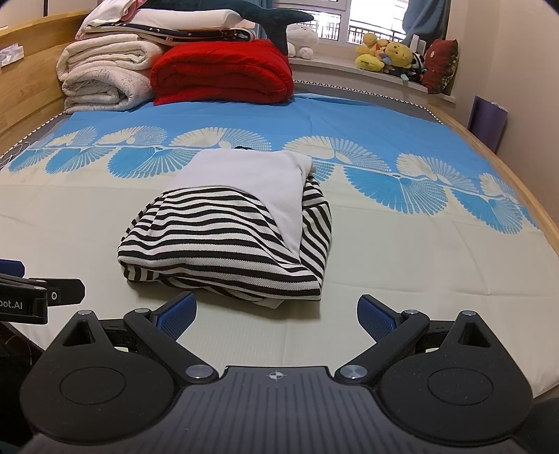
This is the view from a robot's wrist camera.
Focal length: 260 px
The direct distance between the surface at (399, 69) and the surface at (259, 167) works out to 57.3 inches.
Of the surface at (256, 302) and the surface at (71, 223), the more distant from the viewpoint is the surface at (71, 223).
From the camera's viewpoint, the closer of the surface at (259, 167) and the surface at (399, 69) is the surface at (259, 167).
The camera is separated from the surface at (411, 196) by 20.6 inches.
The camera sees the surface at (270, 150) at a depth of 24.9 inches.
The range from the camera to the surface at (219, 323) is 11.5 inches.
